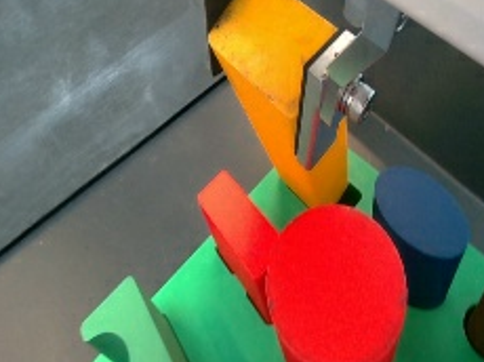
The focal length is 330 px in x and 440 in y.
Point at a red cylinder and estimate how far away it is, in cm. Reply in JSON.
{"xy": [335, 285], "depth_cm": 11.8}
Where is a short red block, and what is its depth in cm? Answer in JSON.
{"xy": [245, 238], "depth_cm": 18.8}
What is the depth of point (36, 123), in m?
0.380
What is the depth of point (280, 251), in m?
0.128
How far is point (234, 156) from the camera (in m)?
0.367
